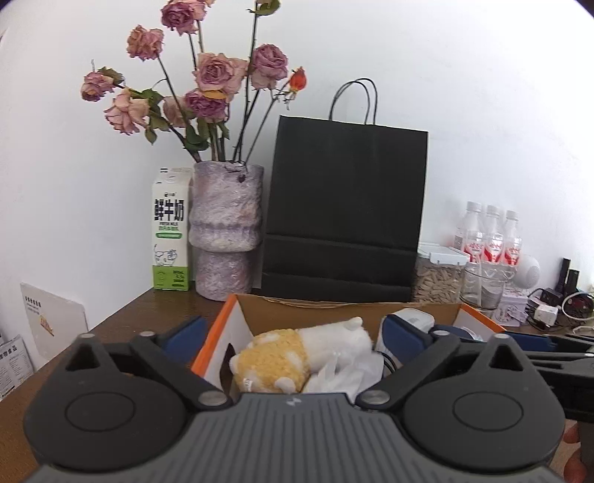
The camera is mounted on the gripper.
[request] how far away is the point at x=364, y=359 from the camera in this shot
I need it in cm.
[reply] approx. 23.6 cm
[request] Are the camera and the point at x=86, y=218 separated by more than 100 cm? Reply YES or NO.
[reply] NO
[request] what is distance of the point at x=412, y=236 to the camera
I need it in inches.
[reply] approx. 16.7 in
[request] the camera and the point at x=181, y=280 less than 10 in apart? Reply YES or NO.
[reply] NO
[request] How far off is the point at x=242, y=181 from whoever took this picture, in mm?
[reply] approx. 429 mm
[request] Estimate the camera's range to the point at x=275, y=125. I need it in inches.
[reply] approx. 20.1 in
